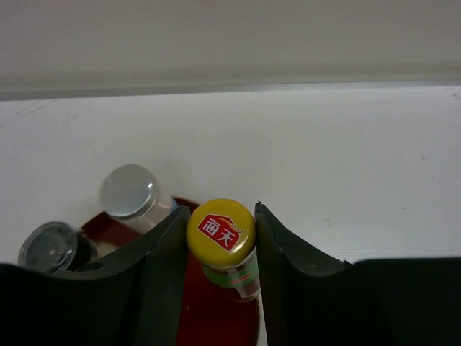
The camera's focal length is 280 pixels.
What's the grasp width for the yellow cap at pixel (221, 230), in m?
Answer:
The yellow cap at pixel (221, 230): about 0.029 metres.
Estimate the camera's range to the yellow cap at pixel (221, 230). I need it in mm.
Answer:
The depth is 119 millimetres.
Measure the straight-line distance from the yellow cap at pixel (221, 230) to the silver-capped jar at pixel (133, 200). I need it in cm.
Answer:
About 18.4 centimetres apart.
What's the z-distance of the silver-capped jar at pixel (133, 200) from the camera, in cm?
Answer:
Roughly 27.8 centimetres from the viewpoint.
